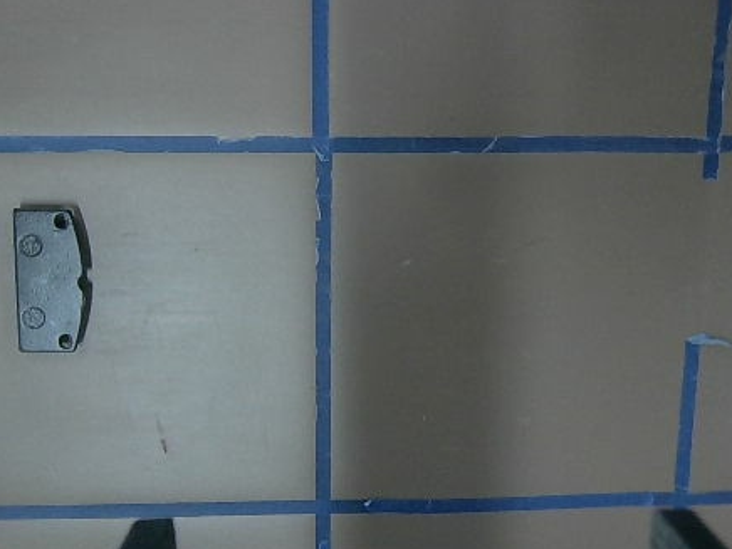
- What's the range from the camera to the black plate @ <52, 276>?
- I'd estimate 47.0 cm.
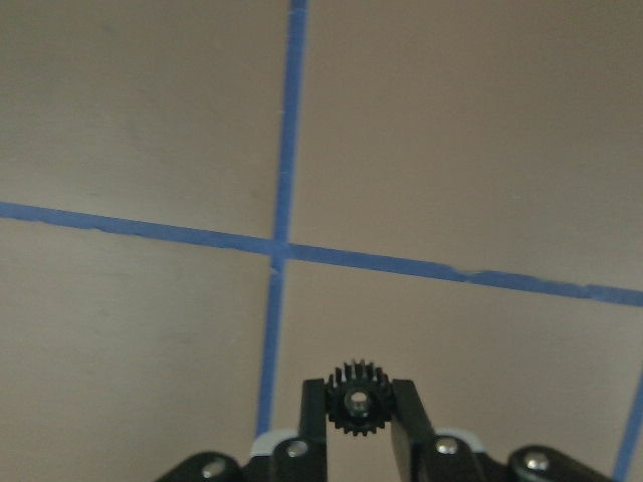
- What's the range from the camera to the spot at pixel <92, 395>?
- I'd estimate 31.9 cm.
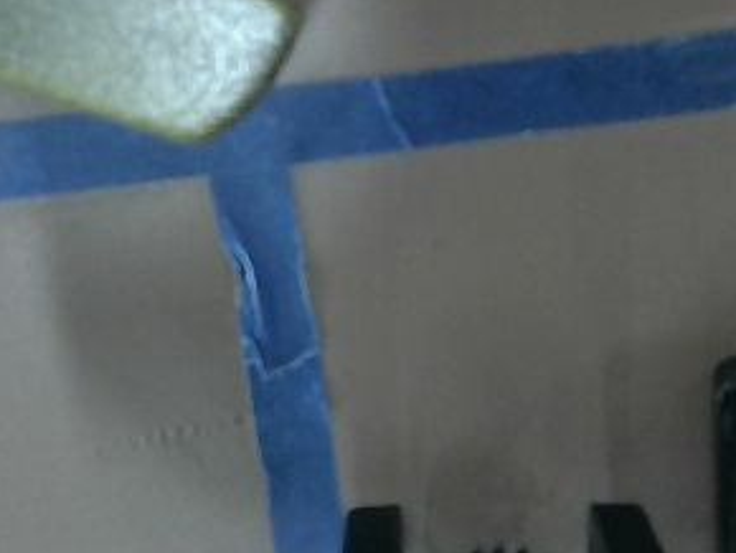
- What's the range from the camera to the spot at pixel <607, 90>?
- I'd estimate 14.4 cm.
